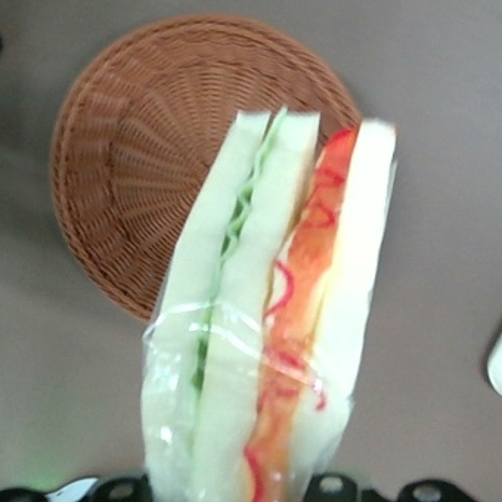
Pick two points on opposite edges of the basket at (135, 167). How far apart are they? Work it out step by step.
Real size ≈ 27.5 cm
Edges: (64, 240), (287, 37)
Size in the image = sqrt((287 - 64)^2 + (240 - 37)^2) = 302 px
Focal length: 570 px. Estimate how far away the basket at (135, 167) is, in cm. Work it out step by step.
Depth = focal length * real size / size in the image = 570 * 27.5 / 302 = 51.9 cm
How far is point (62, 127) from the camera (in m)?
0.499
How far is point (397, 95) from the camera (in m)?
0.536
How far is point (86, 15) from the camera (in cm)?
53.3
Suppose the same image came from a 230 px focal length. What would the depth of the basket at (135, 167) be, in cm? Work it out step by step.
Depth = focal length * real size / size in the image = 230 * 27.5 / 302 = 20.9 cm
